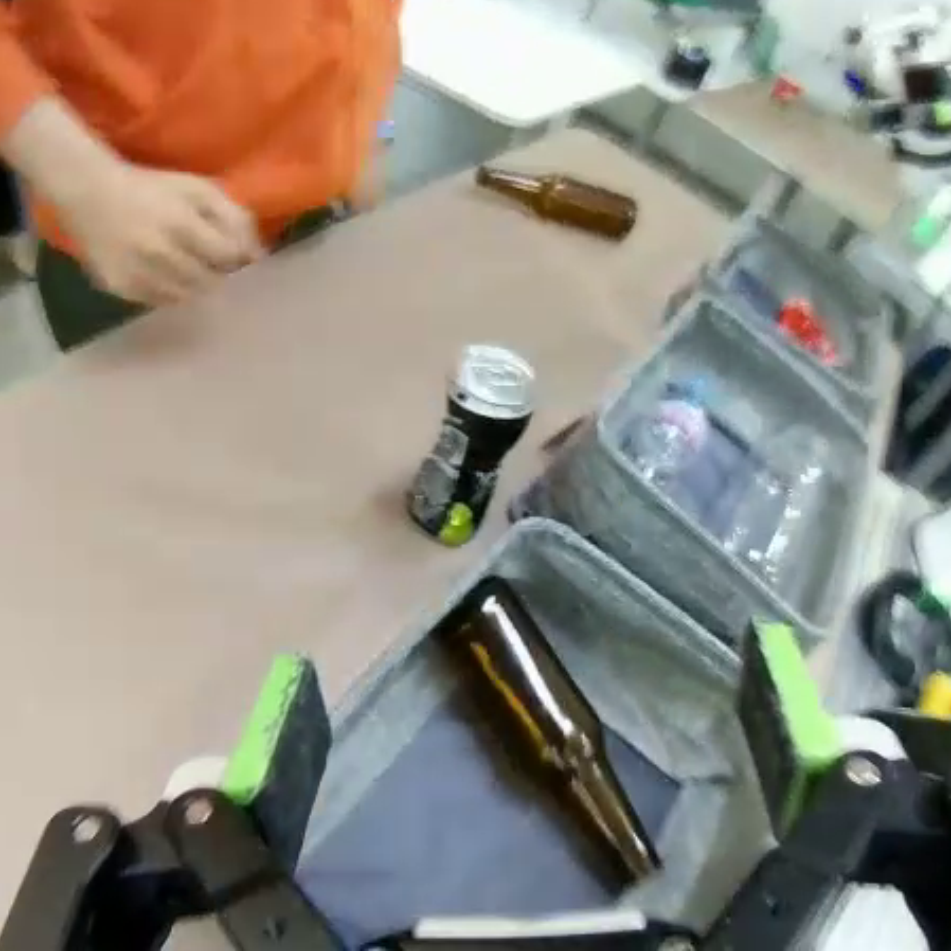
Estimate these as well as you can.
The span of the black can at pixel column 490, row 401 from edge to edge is 4.0 centimeters.
